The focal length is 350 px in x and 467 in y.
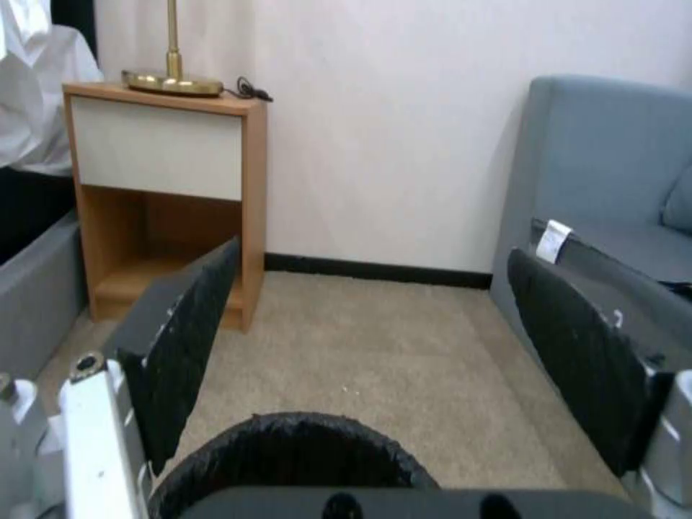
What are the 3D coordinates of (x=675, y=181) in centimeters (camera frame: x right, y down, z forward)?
(96.1, -17.1, 103.6)

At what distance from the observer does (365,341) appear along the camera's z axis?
0.969 metres

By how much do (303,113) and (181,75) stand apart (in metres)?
0.363

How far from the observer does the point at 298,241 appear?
1.216 metres

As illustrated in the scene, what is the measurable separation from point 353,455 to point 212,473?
14.0 centimetres

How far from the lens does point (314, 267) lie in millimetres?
1242

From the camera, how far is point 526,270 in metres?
0.135

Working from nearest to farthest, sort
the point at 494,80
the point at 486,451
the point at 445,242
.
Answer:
the point at 486,451 < the point at 494,80 < the point at 445,242

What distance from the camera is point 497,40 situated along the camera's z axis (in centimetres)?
108.5

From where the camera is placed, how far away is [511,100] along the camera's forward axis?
3.728 ft

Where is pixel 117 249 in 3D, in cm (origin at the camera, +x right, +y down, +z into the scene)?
(-63.8, -1.9, 96.9)

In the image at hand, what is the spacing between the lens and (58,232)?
81.9cm

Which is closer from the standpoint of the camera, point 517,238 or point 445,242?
point 517,238

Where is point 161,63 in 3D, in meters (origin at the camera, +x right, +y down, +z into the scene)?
(-0.565, -0.444, 1.056)

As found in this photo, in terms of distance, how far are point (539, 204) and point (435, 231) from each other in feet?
1.075

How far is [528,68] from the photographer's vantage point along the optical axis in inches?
43.79

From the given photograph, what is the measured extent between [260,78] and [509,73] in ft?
2.564

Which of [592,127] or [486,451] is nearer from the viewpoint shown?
[486,451]

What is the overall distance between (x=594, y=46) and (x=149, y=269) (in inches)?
56.50

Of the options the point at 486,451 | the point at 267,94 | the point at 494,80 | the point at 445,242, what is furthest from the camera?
the point at 445,242

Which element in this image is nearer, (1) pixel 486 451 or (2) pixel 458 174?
(1) pixel 486 451

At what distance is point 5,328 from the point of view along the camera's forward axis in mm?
636

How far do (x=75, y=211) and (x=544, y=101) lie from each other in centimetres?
131.5
